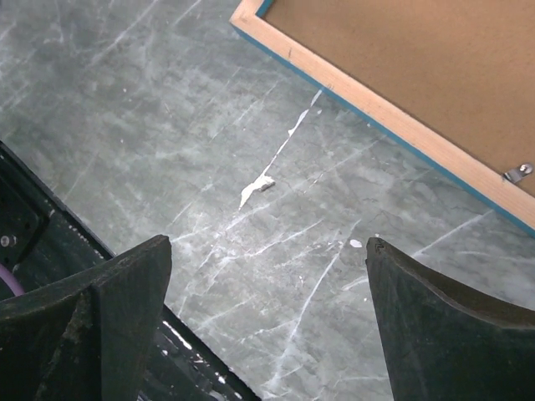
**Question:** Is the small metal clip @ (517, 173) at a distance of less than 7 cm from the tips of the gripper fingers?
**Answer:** no

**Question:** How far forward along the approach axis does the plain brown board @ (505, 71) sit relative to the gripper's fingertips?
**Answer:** 12 cm

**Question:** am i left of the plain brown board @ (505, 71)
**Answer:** yes

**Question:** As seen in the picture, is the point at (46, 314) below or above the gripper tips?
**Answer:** below

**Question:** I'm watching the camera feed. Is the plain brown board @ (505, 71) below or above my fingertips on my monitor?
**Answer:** above

